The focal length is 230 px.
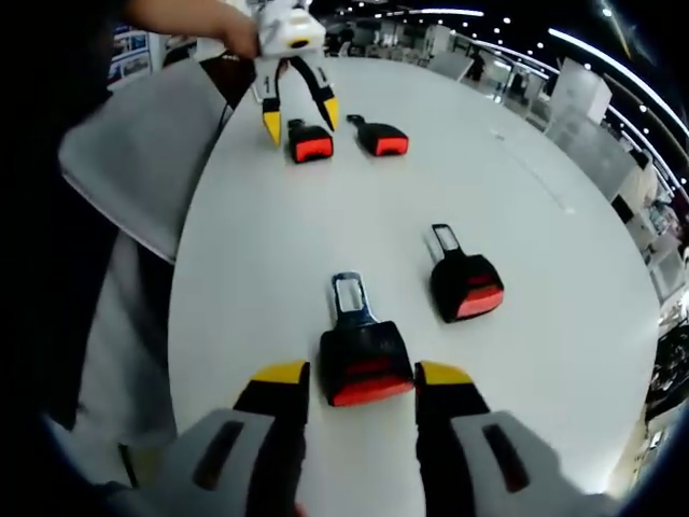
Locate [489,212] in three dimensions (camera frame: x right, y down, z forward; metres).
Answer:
(0.163, -0.060, 0.231)

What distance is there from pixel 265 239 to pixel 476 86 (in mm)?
6095

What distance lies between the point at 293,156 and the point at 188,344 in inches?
8.93

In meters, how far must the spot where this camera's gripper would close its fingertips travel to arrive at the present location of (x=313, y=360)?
0.031

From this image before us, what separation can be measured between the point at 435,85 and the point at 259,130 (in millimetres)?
829

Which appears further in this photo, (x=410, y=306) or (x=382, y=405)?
(x=410, y=306)

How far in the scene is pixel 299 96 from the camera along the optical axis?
1.400 ft

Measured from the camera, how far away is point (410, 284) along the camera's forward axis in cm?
17.1

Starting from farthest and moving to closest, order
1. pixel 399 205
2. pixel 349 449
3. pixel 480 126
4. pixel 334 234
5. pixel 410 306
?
pixel 480 126 → pixel 399 205 → pixel 334 234 → pixel 410 306 → pixel 349 449

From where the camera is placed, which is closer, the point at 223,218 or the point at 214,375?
the point at 214,375

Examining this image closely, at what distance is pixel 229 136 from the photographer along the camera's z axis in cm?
29.8

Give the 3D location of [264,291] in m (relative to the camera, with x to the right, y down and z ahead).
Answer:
(-0.065, 0.021, 0.159)

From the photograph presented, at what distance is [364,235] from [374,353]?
108 mm

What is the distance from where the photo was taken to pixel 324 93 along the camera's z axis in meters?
0.231

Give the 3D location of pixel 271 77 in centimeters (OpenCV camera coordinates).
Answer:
(-10.1, -23.4, 20.1)

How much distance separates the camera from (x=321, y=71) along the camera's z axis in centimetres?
22.0

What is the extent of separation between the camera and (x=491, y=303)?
0.142 metres

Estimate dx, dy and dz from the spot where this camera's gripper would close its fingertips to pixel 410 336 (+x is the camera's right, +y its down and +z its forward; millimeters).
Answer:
(37, -11, 24)

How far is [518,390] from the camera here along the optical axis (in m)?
0.124

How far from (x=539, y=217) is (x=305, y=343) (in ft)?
1.139

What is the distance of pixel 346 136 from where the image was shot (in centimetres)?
29.9

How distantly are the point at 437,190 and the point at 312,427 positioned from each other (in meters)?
0.257

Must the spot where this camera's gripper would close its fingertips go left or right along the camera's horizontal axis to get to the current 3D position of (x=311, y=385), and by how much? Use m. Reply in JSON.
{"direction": "left", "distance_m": 0.029}

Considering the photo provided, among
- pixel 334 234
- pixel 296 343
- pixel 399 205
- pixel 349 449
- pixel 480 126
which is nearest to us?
pixel 349 449

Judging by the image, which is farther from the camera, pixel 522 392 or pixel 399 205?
pixel 399 205

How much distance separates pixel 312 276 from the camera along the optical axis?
0.169 meters

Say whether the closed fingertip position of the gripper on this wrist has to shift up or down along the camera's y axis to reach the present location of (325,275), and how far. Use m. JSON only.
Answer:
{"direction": "up", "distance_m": 0.053}
